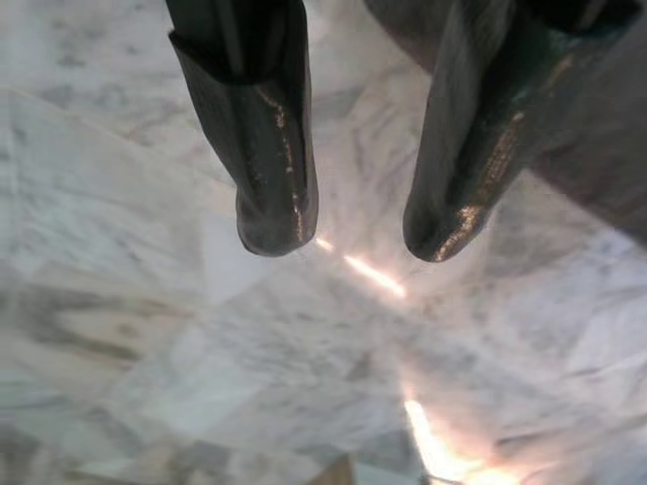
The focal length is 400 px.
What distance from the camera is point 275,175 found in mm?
65

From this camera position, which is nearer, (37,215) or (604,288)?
(37,215)

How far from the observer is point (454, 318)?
103.9cm

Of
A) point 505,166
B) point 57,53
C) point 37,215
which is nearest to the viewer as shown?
point 505,166

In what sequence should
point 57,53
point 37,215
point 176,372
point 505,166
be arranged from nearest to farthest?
point 505,166 < point 57,53 < point 37,215 < point 176,372

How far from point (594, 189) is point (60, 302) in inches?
39.33

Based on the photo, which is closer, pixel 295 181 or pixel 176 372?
pixel 295 181

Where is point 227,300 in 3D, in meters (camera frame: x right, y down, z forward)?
(-0.226, 0.123, 0.909)

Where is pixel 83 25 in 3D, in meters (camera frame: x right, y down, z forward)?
(-0.361, -0.329, 0.581)

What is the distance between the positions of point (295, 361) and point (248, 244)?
100.4 cm

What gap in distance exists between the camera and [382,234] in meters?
0.86

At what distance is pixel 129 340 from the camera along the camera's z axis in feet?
3.09

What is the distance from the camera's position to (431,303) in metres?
0.99

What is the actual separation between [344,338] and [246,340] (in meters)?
0.25

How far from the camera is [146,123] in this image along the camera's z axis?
675 millimetres

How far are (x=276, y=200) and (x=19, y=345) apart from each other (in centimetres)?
112.6

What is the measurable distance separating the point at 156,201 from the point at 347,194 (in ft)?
1.24

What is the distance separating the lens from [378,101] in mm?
705

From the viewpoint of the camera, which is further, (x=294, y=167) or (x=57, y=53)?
(x=57, y=53)

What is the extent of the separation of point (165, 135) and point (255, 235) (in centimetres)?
69.0

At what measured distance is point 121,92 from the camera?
640 millimetres

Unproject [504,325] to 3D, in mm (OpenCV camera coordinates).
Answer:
(488, 217, 1084)

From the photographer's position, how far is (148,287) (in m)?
0.87
